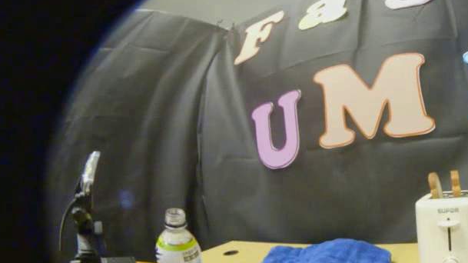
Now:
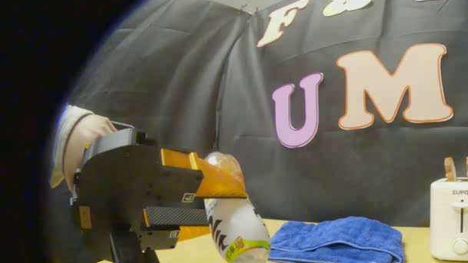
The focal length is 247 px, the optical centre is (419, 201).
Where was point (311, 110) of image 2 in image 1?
[291, 129]
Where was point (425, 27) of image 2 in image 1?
[402, 36]
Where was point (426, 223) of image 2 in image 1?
[414, 241]
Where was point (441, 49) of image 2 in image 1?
[419, 58]
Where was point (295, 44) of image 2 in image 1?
[272, 60]
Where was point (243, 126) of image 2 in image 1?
[224, 148]
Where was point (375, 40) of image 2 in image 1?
[352, 52]
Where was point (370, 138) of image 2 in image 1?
[352, 155]
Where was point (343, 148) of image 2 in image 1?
[326, 167]
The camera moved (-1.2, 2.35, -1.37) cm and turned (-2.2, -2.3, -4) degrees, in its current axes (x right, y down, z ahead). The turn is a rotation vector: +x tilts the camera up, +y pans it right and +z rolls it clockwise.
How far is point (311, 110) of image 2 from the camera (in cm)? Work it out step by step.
Match in image 1: (291, 129)
Lens distortion: too large to triangulate
Depth ≈ 81.5 cm
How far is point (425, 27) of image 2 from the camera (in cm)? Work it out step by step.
Match in image 1: (402, 36)
Lens distortion: too large to triangulate
Depth ≈ 68.3 cm
